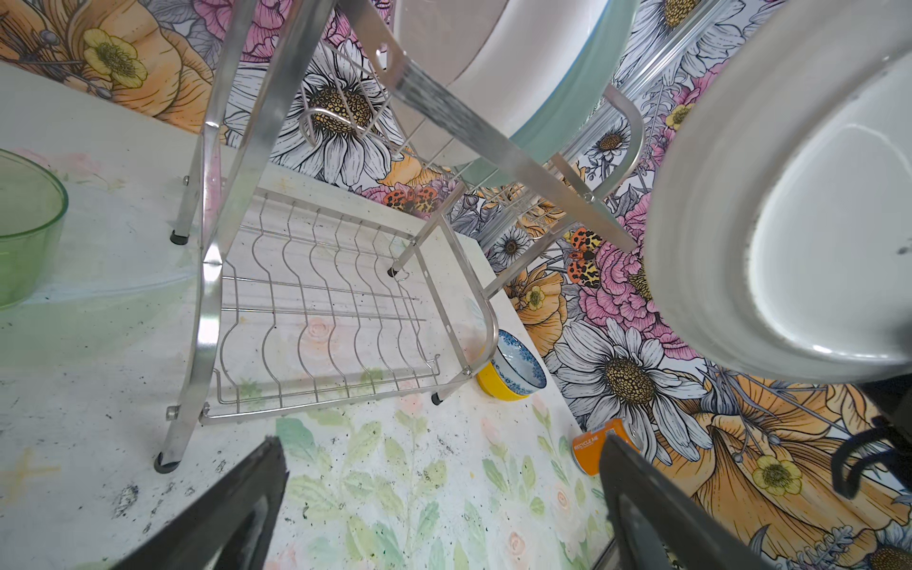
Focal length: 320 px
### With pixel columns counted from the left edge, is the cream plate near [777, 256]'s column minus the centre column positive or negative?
positive

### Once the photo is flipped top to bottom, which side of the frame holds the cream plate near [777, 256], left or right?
right

